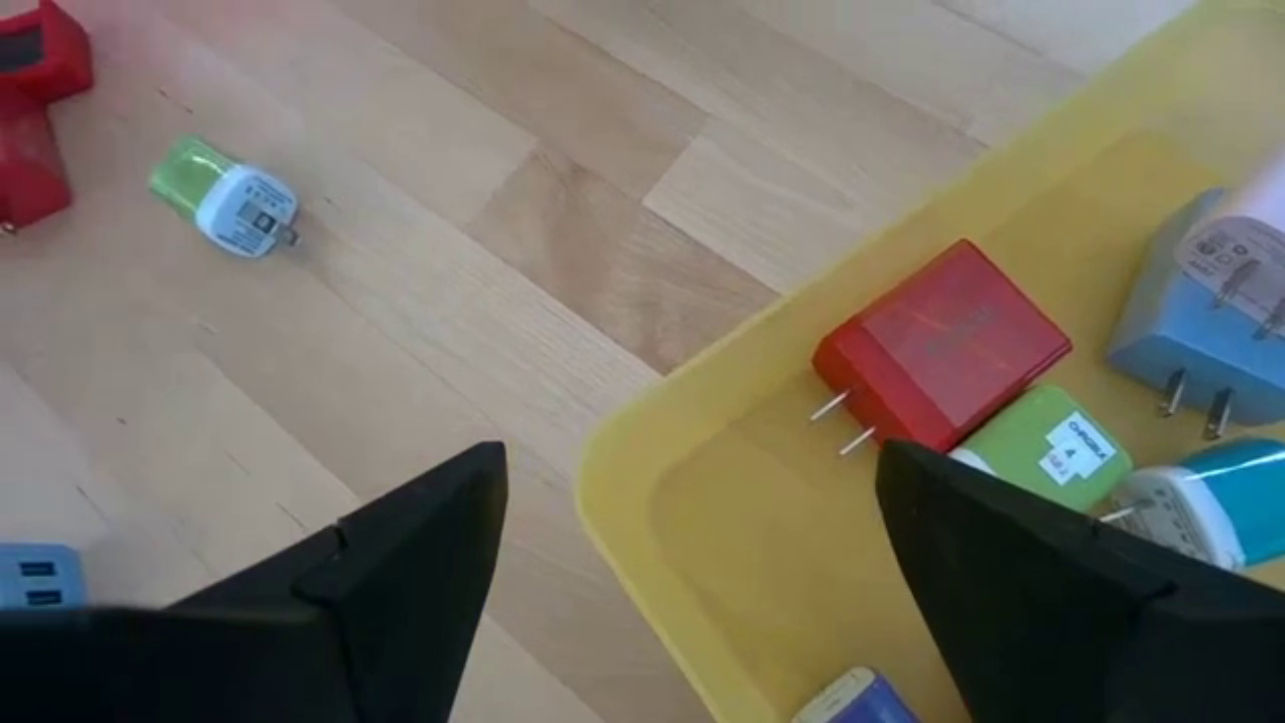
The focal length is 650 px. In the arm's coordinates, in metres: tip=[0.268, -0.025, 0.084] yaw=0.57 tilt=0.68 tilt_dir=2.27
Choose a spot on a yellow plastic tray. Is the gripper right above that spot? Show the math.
Yellow plastic tray: pixel (729, 513)
Going straight down, the gripper lands at: (709, 520)
Error right in the picture ≈ 0.007 m
Error up in the picture ≈ 0.002 m
Picture right, in the arm's axes = (cos(yaw), sin(yaw)) = (cos(0.57), sin(0.57)) = (0.842, 0.540)
Picture up, in the arm's axes = (-sin(yaw), cos(yaw)) = (-0.540, 0.842)
Move = error right · picture right + error up · picture up = 0.007 · (0.842, 0.540) + 0.002 · (-0.540, 0.842) = (0.005, 0.005) m
Target = tip + move = (0.268, -0.025) + (0.005, 0.005) = (0.273, -0.020) m
Length of the move = √(0.005² + 0.005²) = 0.007 m
Lined up (within 0.02 m)? 0.007 < 0.02, so yes
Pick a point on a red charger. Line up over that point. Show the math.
Red charger: pixel (930, 360)
Going straight down, the gripper lands at: (709, 520)
Error right in the picture ≈ 0.063 m
Error up in the picture ≈ 0.041 m
Picture right, in the arm's axes = (cos(yaw), sin(yaw)) = (cos(0.57), sin(0.57)) = (0.842, 0.540)
Picture up, in the arm's axes = (-sin(yaw), cos(yaw)) = (-0.540, 0.842)
Move = error right · picture right + error up · picture up = 0.063 · (0.842, 0.540) + 0.041 · (-0.540, 0.842) = (0.031, 0.069) m
Target = tip + move = (0.268, -0.025) + (0.031, 0.069) = (0.299, 0.044) m
Length of the move = √(0.031² + 0.069²) = 0.076 m
Lined up already (within 0.02 m)? 0.076 ≥ 0.02, so no
